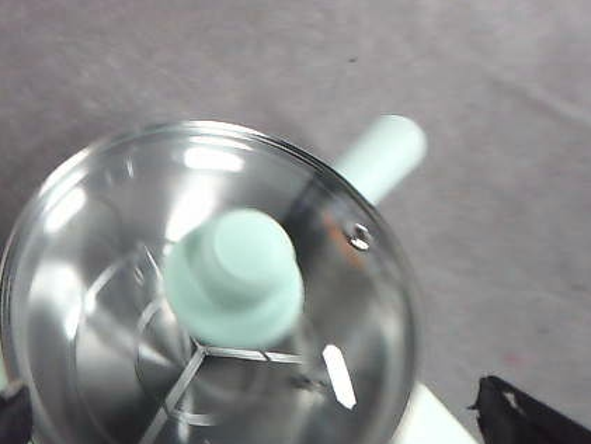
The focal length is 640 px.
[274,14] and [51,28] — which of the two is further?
[274,14]

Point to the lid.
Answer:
(121,374)

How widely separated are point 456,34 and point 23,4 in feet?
1.178

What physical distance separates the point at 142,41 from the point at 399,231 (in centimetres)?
23.3

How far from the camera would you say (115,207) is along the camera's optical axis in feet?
0.823

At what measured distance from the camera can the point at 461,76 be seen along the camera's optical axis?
554mm

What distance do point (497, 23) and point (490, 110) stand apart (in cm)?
10.9

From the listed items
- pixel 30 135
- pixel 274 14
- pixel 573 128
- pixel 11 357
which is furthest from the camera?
pixel 573 128

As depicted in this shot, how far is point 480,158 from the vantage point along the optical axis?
0.516 metres

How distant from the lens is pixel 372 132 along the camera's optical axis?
0.334 m

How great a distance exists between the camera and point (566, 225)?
507 millimetres

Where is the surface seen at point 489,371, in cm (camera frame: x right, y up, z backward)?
(12.6, -9.8, -42.3)

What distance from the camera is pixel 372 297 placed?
0.263 m

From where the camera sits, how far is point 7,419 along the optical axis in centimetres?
10.7

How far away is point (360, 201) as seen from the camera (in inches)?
10.62

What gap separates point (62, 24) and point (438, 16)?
32.3cm

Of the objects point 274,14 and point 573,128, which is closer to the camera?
point 274,14

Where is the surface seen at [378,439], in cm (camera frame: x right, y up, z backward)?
(3.0, -7.9, -23.3)
